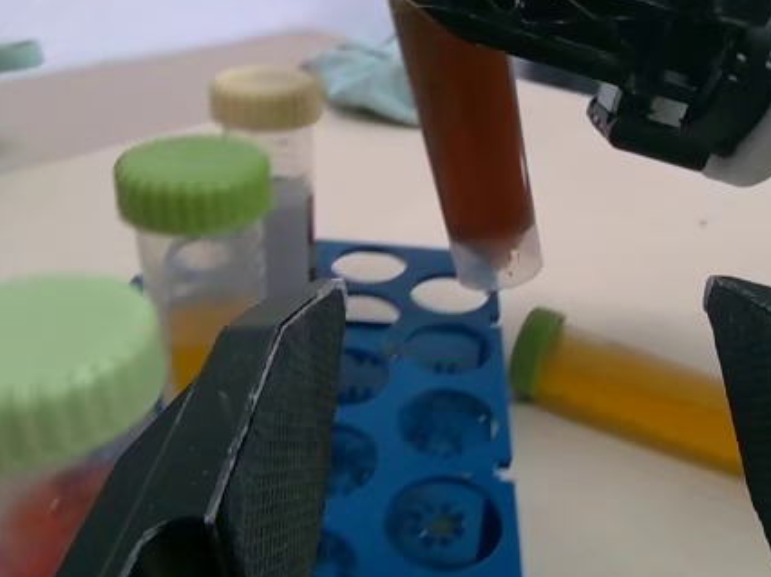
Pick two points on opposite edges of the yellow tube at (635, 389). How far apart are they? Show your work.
Actual size ≈ 3.3 cm
Endpoints: (617, 434), (651, 354)
Size in the image = √((651 - 617)² + (434 - 354)²) = 87 px
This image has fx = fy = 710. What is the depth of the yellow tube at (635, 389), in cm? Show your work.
Depth = focal length × actual size / size in the image = 710 × 3.3 / 87 = 26.9 cm
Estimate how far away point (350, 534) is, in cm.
15.9
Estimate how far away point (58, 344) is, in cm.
10.0
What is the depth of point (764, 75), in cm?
17.0
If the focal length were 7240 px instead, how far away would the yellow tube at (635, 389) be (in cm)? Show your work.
Depth = focal length × actual size / size in the image = 7240 × 3.3 / 87 = 274.6 cm
